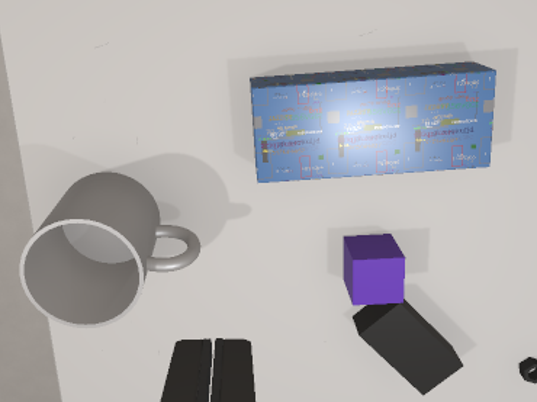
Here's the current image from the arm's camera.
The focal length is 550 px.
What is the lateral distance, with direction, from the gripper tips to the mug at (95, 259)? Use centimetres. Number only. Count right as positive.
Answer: -12.2
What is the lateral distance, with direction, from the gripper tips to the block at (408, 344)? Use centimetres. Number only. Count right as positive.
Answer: 14.6
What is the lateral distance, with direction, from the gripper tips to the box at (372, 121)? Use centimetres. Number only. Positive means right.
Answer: 9.7
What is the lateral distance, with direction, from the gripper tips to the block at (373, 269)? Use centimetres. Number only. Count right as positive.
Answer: 10.7
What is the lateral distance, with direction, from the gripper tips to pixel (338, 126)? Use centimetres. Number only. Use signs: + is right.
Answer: 7.3
